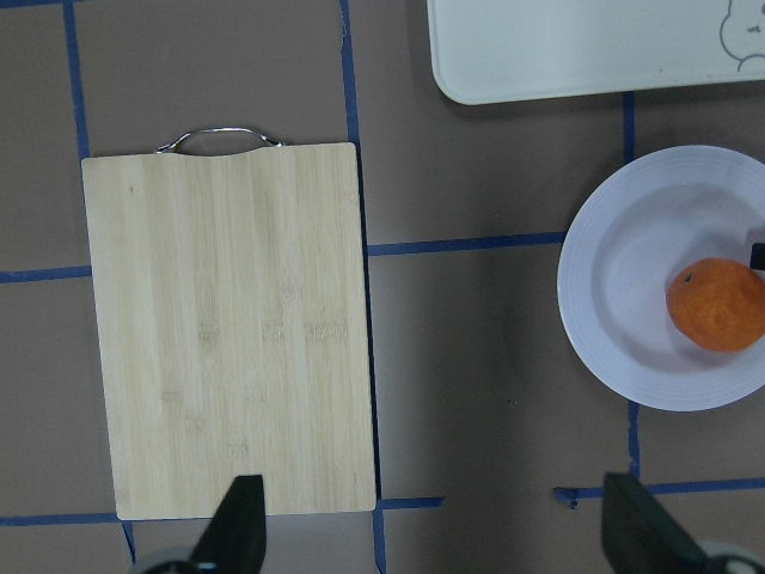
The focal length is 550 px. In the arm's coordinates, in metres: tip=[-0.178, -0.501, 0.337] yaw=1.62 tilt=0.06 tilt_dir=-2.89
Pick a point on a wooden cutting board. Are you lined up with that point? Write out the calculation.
Wooden cutting board: pixel (227, 257)
Spot straight below the gripper: (407, 330)
Gap right in the image ≈ -0.157 m
Gap up in the image ≈ 0.070 m
Image right, in the arm's axes = (cos(yaw), sin(yaw)) = (cos(1.62), sin(1.62)) = (-0.049, 0.999)
Image up, in the arm's axes = (-sin(yaw), cos(yaw)) = (-0.999, -0.049)
Move = gap right × image right + gap up × image up = -0.157 × (-0.049, 0.999) + 0.070 × (-0.999, -0.049) = (-0.062, -0.160) m
Goal = tip + move = (-0.178, -0.501) + (-0.062, -0.160) = (-0.240, -0.661) m
Distance to move = √((-0.062)² + (-0.160)²) = 0.172 m
Lined up (within 0.02 m)? 0.172 ≥ 0.02, so no
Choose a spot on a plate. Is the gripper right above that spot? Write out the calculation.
Plate: pixel (681, 206)
Spot straight below the gripper: (407, 330)
Gap right in the image ≈ 0.236 m
Gap up in the image ≈ 0.105 m
Image right, in the arm's axes = (cos(yaw), sin(yaw)) = (cos(1.62), sin(1.62)) = (-0.049, 0.999)
Image up, in the arm's axes = (-sin(yaw), cos(yaw)) = (-0.999, -0.049)
Move = gap right × image right + gap up × image up = 0.236 × (-0.049, 0.999) + 0.105 × (-0.999, -0.049) = (-0.116, 0.231) m
Goal = tip + move = (-0.178, -0.501) + (-0.116, 0.231) = (-0.294, -0.270) m
Distance to move = √((-0.116)² + 0.231²) = 0.258 m
Lined up (within 0.02 m)? 0.258 ≥ 0.02, so no
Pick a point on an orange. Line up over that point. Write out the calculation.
Orange: pixel (715, 298)
Spot straight below the gripper: (407, 330)
Gap right in the image ≈ 0.244 m
Gap up in the image ≈ 0.029 m
Image right, in the arm's axes = (cos(yaw), sin(yaw)) = (cos(1.62), sin(1.62)) = (-0.049, 0.999)
Image up, in the arm's axes = (-sin(yaw), cos(yaw)) = (-0.999, -0.049)
Move = gap right × image right + gap up × image up = 0.244 × (-0.049, 0.999) + 0.029 × (-0.999, -0.049) = (-0.041, 0.242) m
Goal = tip + move = (-0.178, -0.501) + (-0.041, 0.242) = (-0.219, -0.259) m
Distance to move = √((-0.041)² + 0.242²) = 0.245 m
Lined up before moving (within 0.02 m)? 0.245 ≥ 0.02, so no
